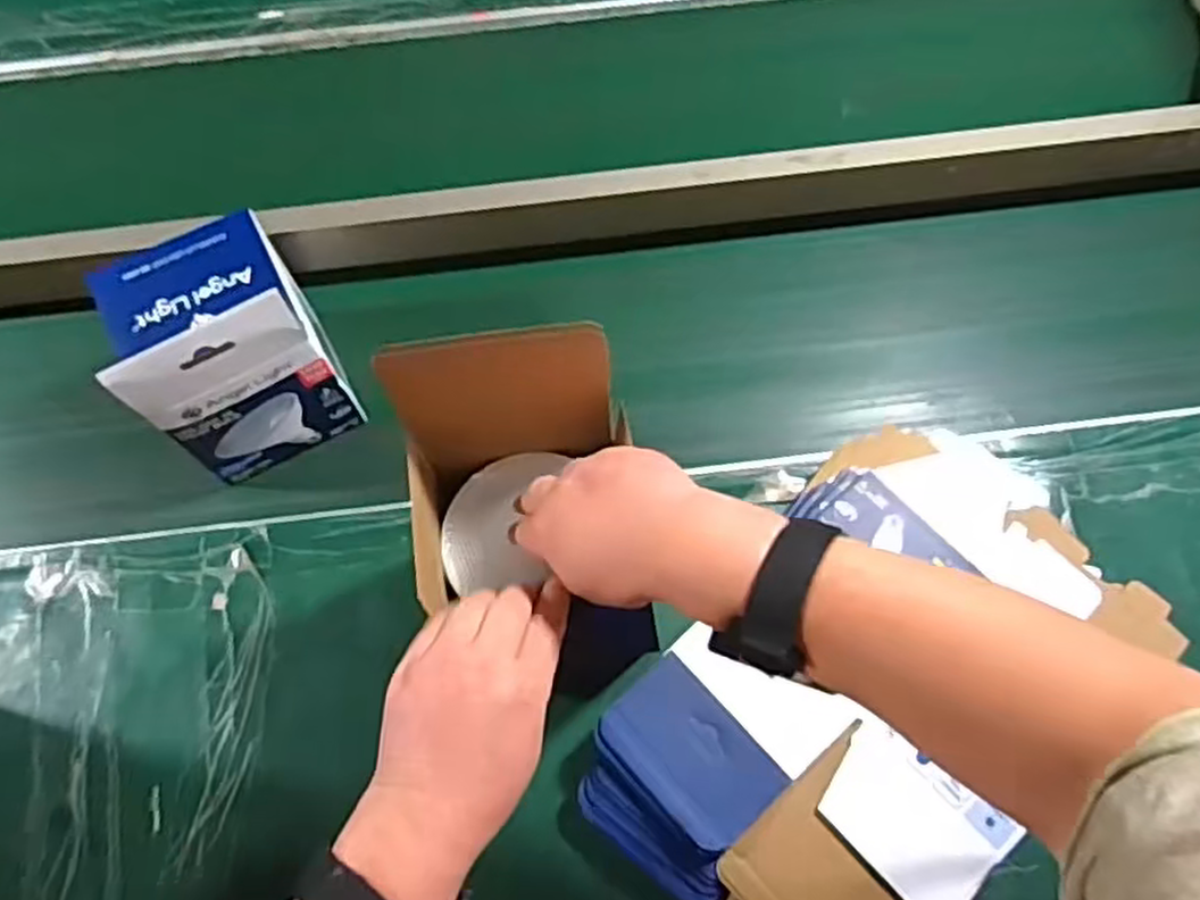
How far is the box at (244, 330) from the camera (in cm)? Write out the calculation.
Edge pixels: (148, 248), (264, 472)
Real size ≈ 18.6 cm
Size in the image = √((264 − 148)² + (472 − 248)²) = 252 px
Focal length ≈ 860 px
Depth = focal length × real size ÷ size in the image = 860 × 18.6 ÷ 252 = 63.5 cm
